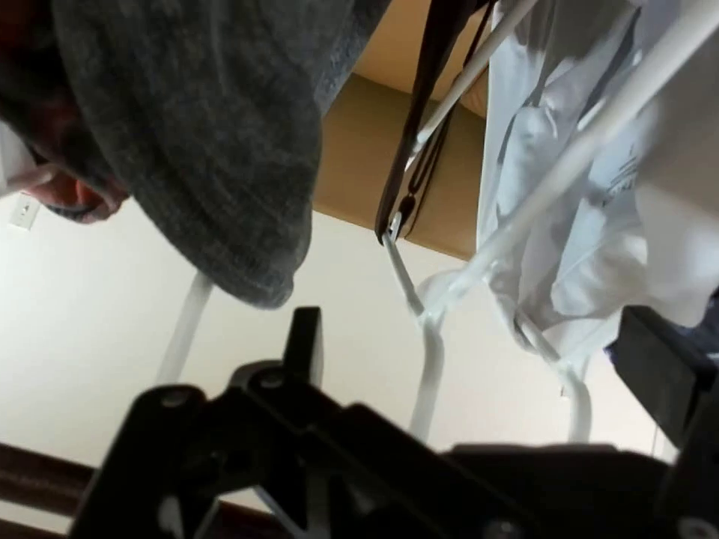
| camera depth of the dark grey shirt at (x=209, y=135) | 16 cm |
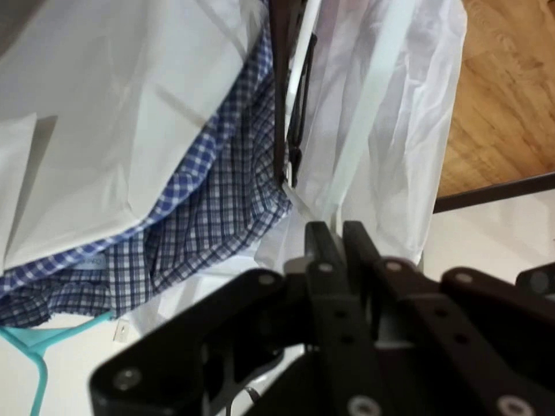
| camera depth of pixel (x=51, y=312) | 40 cm |
